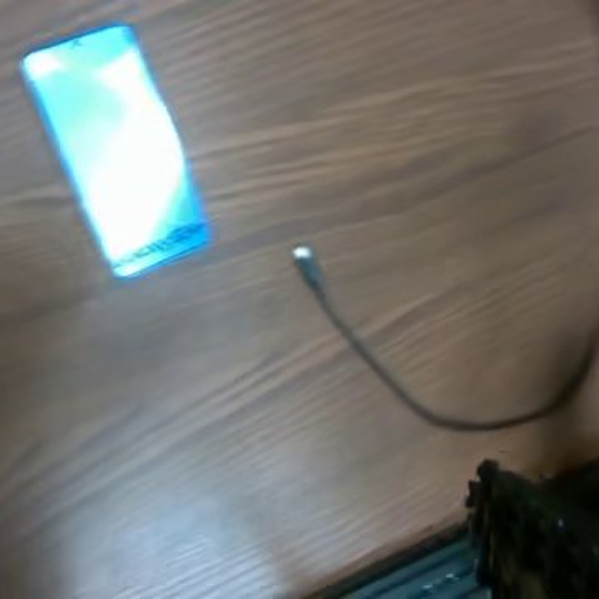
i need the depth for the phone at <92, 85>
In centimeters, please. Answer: 35.1
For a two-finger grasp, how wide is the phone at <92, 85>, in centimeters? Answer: 7.8
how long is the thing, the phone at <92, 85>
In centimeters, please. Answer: 15.6
